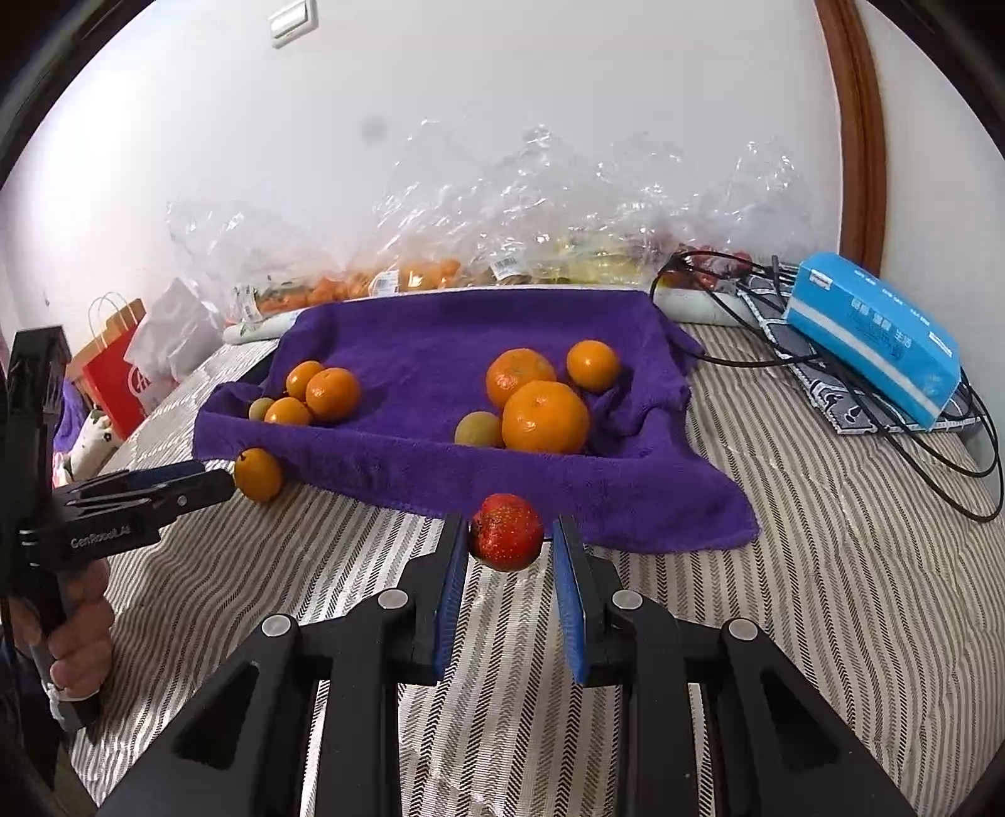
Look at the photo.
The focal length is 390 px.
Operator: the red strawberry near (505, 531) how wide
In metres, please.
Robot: 0.022
